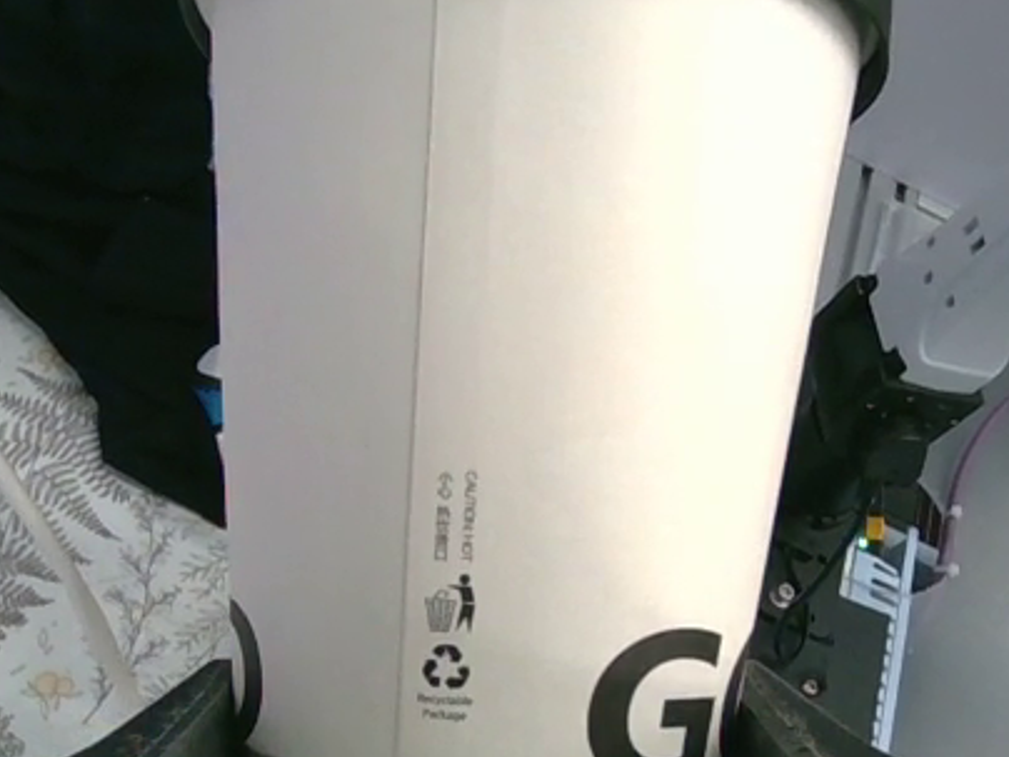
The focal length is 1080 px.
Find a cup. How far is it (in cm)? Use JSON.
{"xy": [523, 301], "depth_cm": 10.5}
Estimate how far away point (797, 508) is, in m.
0.613
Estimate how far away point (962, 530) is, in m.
0.682
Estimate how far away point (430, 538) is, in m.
0.109
